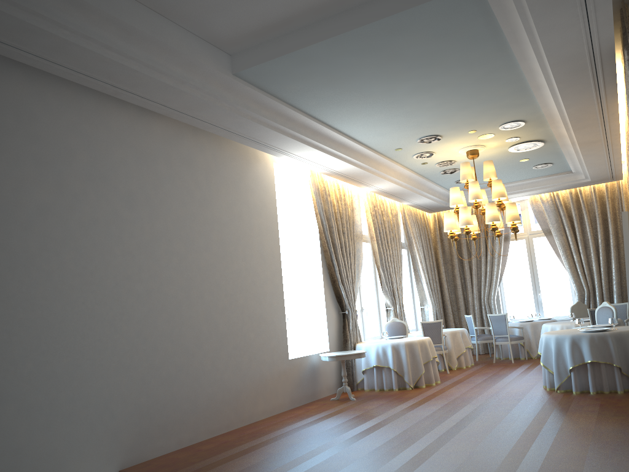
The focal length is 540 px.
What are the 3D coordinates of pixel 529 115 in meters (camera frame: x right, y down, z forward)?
(3.48, -1.95, 8.82)

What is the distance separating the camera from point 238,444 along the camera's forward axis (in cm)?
645

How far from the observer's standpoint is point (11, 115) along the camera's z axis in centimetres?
528

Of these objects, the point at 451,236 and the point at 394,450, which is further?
the point at 451,236

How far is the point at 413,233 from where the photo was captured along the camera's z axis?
46.7 ft

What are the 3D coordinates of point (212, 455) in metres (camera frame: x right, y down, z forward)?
(-1.13, 2.43, 6.05)

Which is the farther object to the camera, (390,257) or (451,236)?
(390,257)

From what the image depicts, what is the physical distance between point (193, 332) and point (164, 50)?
3444 millimetres

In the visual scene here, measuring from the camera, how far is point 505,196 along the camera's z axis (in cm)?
987

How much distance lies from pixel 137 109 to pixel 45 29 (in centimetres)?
204

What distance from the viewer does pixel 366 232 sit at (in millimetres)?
12801

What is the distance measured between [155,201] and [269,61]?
2205mm

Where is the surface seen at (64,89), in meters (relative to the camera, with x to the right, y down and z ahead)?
(-2.68, -1.57, 5.84)

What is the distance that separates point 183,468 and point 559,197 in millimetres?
12014

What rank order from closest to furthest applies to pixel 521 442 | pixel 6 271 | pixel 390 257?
1. pixel 6 271
2. pixel 521 442
3. pixel 390 257

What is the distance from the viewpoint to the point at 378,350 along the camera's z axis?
32.2ft

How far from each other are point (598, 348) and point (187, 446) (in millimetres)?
5734

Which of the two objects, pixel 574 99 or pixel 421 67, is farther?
pixel 574 99

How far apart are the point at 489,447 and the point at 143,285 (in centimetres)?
414

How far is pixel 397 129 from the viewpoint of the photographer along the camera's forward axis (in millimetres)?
8940

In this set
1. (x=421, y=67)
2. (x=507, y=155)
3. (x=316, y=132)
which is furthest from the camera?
(x=507, y=155)

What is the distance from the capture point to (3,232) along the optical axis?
5036 mm

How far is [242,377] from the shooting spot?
7711 mm
